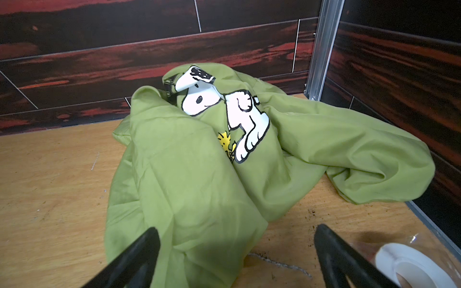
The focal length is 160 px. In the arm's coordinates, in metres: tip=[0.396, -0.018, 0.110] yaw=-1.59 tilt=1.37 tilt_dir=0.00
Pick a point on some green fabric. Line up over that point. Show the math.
Green fabric: pixel (183, 188)
Spot straight below the gripper: (242, 284)
Offset right in the picture ≈ -0.048 m
Offset up in the picture ≈ 0.051 m
Picture right, in the arm's axes = (cos(yaw), sin(yaw)) = (cos(-1.59), sin(-1.59)) = (-0.019, -1.000)
Picture up, in the arm's axes = (-sin(yaw), cos(yaw)) = (1.000, -0.019)
Move = offset right × picture right + offset up × picture up = -0.048 × (-0.019, -1.000) + 0.051 × (1.000, -0.019) = (0.052, 0.047) m
Goal = tip + move = (0.396, -0.018) + (0.052, 0.047) = (0.448, 0.029) m
Distance to move = √(0.052² + 0.047²) = 0.070 m
Lined up already (within 0.02 m)? 0.070 ≥ 0.02, so no
